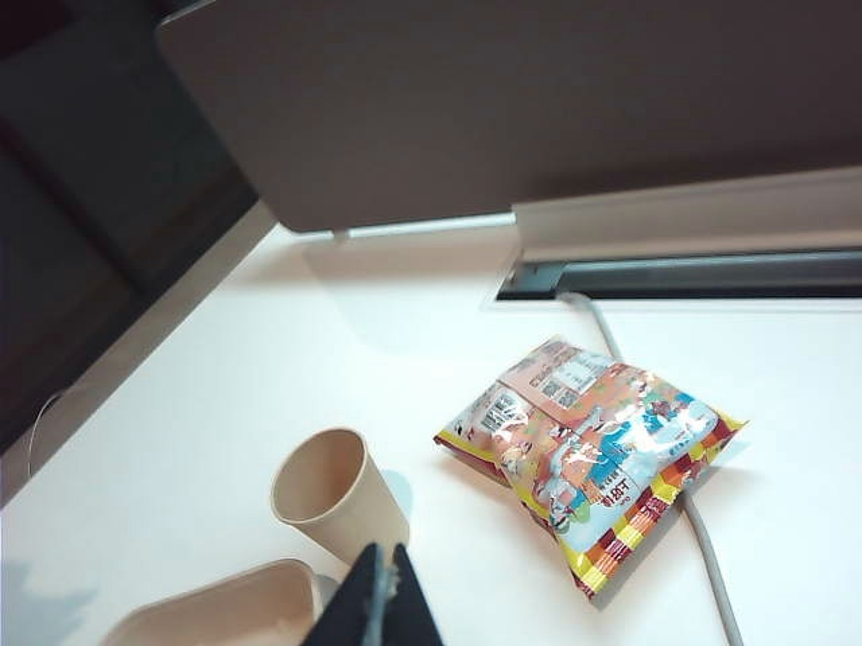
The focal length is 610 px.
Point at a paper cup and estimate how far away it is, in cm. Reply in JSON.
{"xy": [325, 489], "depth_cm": 45.4}
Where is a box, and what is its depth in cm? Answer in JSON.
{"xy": [236, 607], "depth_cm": 44.8}
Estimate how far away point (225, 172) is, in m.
3.485
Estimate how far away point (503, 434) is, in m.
0.428
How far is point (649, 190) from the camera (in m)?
0.586
